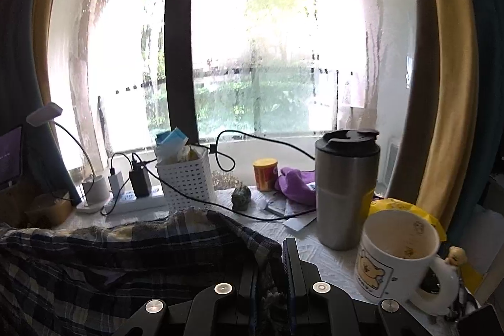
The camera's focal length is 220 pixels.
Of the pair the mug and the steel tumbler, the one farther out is the steel tumbler.
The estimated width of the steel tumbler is 78 mm.
